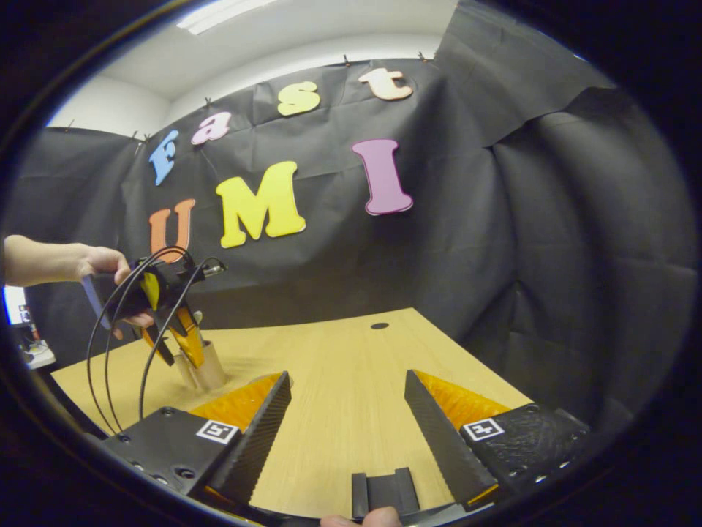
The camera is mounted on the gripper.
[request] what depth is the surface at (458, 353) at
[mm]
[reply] 380mm
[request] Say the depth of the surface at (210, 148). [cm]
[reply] 86.3cm
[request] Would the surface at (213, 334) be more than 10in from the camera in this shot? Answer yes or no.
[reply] yes
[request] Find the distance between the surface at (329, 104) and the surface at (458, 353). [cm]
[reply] 113.4cm
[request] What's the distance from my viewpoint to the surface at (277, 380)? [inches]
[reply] 5.1in
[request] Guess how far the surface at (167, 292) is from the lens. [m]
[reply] 0.283m
